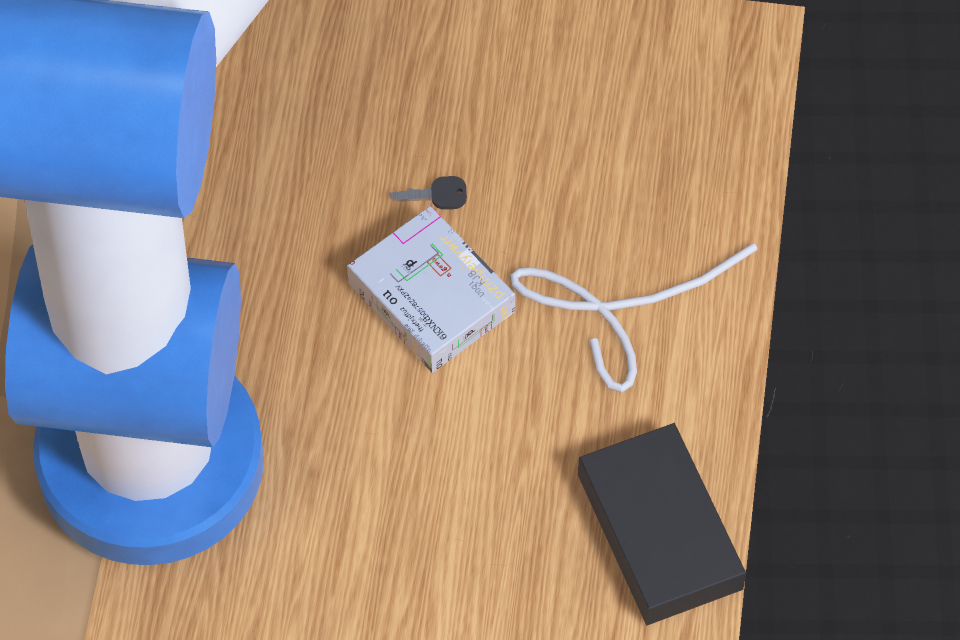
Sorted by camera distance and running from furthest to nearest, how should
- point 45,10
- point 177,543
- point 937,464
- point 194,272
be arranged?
point 937,464, point 177,543, point 194,272, point 45,10

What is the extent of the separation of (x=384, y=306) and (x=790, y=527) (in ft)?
2.978

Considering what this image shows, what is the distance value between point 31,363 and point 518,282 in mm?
378

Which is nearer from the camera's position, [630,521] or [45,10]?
[45,10]

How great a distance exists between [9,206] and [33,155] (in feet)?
1.593

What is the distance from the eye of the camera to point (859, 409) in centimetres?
285.9

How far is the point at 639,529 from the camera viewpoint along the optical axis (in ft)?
6.256

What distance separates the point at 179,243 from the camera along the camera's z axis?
1.713m

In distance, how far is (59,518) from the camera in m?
1.916

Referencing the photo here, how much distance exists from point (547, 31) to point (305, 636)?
1.541 ft

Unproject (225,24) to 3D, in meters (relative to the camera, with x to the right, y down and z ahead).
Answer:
(-0.138, -0.160, 1.676)

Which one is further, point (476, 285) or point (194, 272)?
point (476, 285)

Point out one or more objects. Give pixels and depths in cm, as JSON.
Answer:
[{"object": "box", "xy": [431, 288], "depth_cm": 198.9}]

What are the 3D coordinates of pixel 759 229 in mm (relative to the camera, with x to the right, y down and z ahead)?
(184, -60, 2039)

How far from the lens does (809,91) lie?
3.023 meters

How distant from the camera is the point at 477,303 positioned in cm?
198.4

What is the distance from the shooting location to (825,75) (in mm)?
3032

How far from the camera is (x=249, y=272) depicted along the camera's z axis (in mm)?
2024
